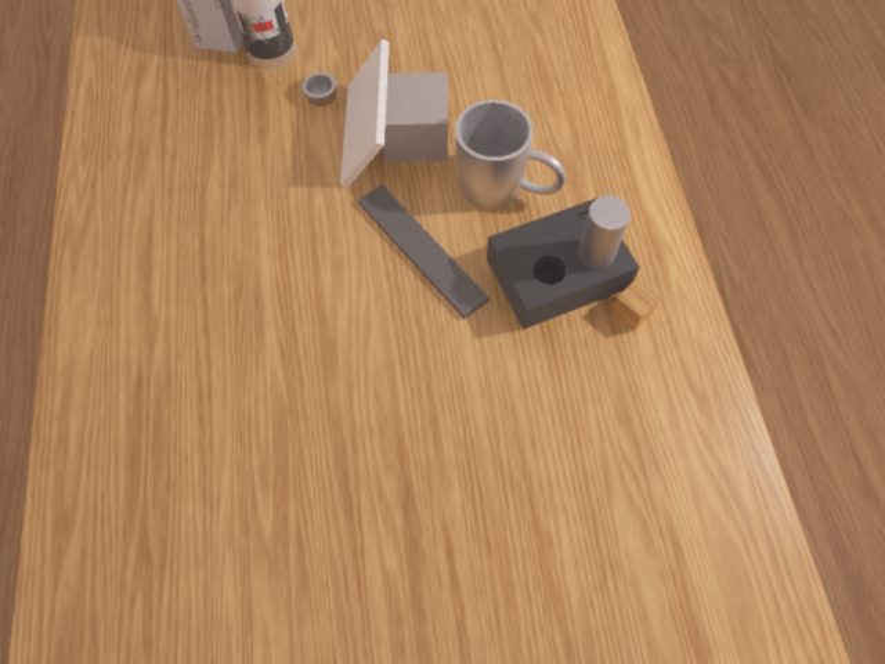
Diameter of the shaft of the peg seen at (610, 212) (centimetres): 4 cm
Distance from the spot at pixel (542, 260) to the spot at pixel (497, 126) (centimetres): 15 cm
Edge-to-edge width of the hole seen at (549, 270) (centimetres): 3 cm
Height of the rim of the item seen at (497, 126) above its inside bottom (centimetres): 8 cm
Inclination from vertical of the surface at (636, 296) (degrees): 90 degrees
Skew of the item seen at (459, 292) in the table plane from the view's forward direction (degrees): 37 degrees
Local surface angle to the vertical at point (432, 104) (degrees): 90 degrees
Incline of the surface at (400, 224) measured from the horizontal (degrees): 0 degrees
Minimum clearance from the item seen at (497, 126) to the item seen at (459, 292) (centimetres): 6 cm
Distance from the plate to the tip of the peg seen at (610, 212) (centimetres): 7 cm
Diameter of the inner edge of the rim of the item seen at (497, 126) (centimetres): 7 cm
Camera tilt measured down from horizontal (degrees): 64 degrees
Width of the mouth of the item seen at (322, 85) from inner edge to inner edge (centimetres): 3 cm
